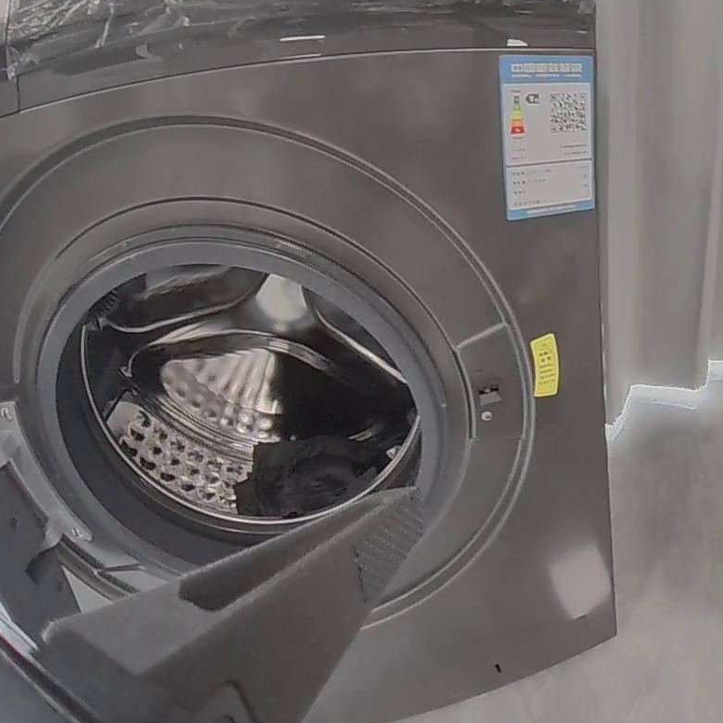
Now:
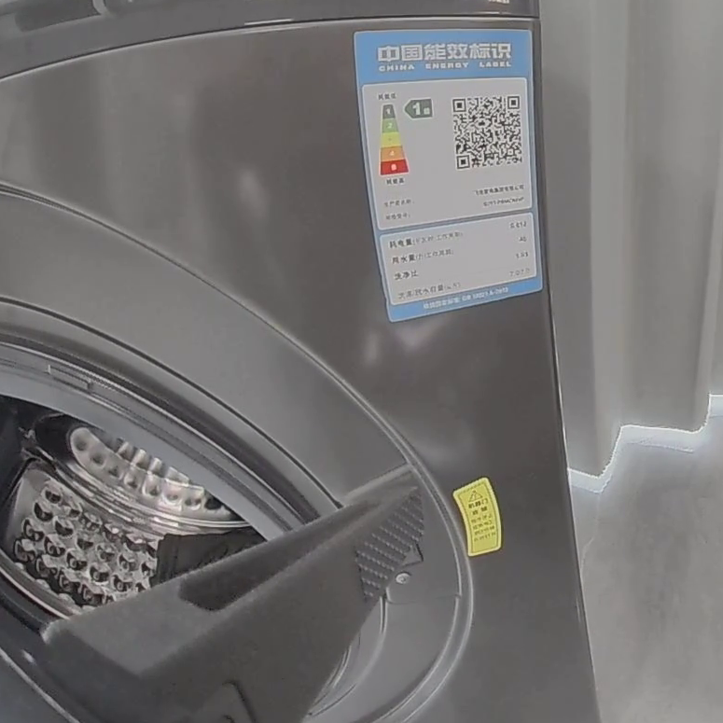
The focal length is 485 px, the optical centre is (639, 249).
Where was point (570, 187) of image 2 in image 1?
[591, 170]
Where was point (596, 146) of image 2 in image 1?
[613, 137]
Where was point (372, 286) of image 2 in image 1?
[499, 198]
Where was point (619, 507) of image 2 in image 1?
[629, 450]
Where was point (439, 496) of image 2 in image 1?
[522, 347]
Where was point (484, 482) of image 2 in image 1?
[551, 337]
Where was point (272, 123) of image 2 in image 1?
[453, 102]
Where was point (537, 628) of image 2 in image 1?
[574, 478]
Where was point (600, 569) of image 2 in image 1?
[613, 499]
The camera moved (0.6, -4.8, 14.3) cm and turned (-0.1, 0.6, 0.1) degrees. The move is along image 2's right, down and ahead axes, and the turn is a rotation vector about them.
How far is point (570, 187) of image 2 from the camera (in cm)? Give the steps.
Same point in image 1: (591, 170)
Lens distortion: small
Without the rotation = (591, 170) rotated by (0.1, -0.6, -0.1) degrees = (586, 169)
Parallax in y = 169 − 187 = -18 px
Pixels from centre = 169 − 249 = -80 px
Depth = (focal length × move down − pixels from centre × move ahead) ÷ parallax = (485 × (-4.8) − (-80) × 14.3) ÷ (-18) = (-2328 − (-1144)) ÷ (-18) = -1184 ÷ (-18) = 65.8 cm
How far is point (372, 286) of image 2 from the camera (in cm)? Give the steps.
Same point in image 1: (499, 198)
Lens distortion: too large to triangulate
Depth by eye ≈ 17.1 cm
